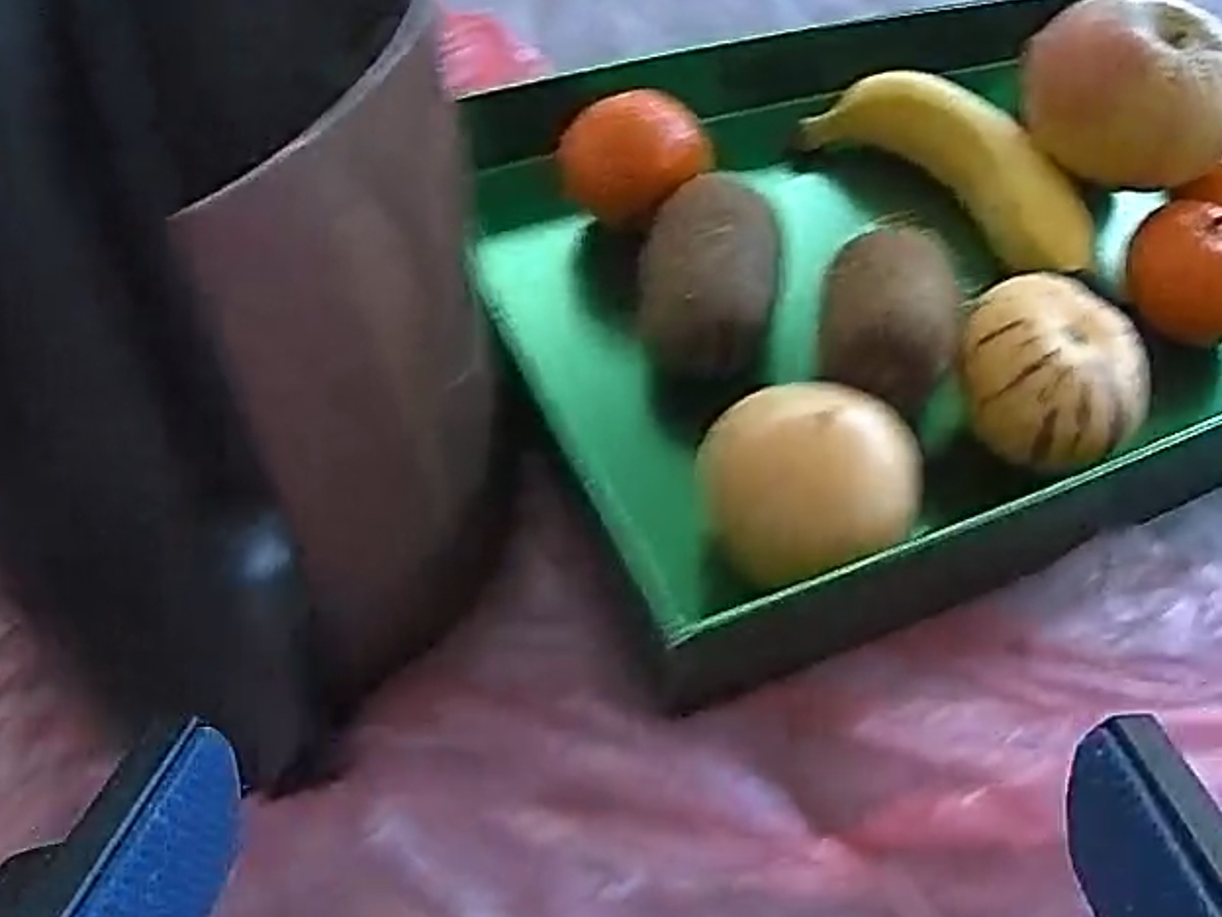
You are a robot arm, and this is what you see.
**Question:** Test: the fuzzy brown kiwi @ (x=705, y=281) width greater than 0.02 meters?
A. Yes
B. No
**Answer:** A. Yes

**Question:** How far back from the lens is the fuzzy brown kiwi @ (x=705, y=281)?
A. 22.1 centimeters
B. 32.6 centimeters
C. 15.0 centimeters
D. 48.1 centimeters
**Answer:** B. 32.6 centimeters

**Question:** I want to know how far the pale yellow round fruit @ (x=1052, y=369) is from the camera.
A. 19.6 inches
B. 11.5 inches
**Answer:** B. 11.5 inches

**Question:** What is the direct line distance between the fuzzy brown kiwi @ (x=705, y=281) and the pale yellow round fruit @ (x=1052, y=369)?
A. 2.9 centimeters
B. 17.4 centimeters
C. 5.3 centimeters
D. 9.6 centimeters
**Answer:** D. 9.6 centimeters

